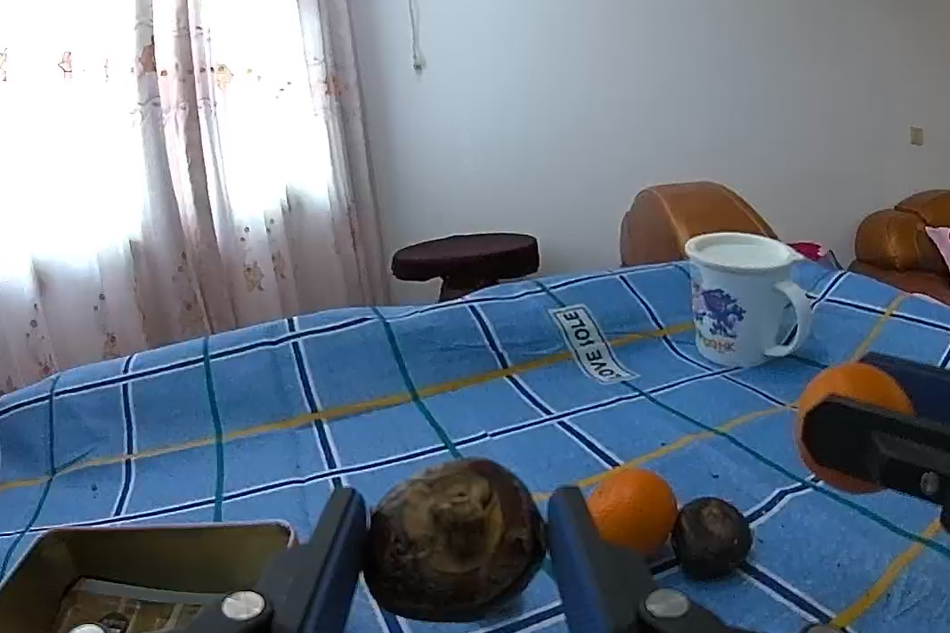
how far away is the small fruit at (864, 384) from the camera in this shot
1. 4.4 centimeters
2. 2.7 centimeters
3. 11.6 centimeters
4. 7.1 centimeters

3

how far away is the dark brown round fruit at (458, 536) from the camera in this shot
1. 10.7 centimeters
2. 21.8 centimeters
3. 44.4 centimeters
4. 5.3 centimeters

1

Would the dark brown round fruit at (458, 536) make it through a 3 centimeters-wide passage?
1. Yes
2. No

2

